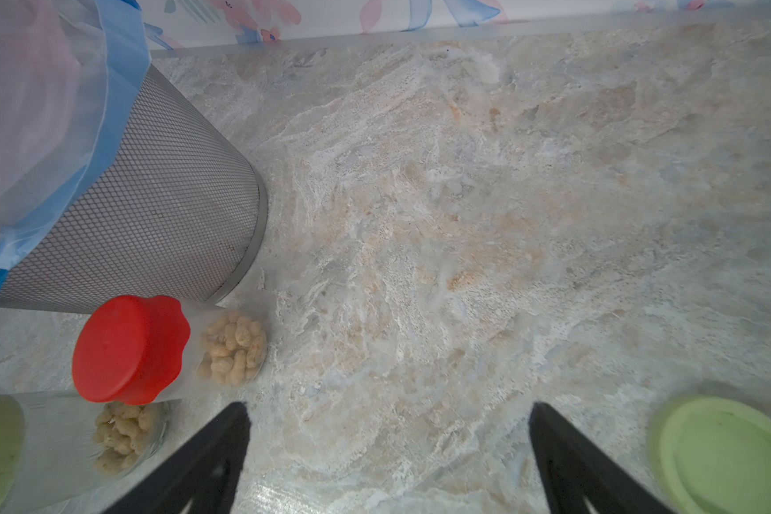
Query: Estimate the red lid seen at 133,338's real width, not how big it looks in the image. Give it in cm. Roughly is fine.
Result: 7
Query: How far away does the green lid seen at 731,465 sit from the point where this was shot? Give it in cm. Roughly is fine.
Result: 20
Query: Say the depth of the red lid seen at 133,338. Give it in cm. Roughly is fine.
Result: 20
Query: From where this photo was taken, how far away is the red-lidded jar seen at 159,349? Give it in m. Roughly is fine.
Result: 0.20
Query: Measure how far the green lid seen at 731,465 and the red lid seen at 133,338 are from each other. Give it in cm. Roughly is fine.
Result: 41
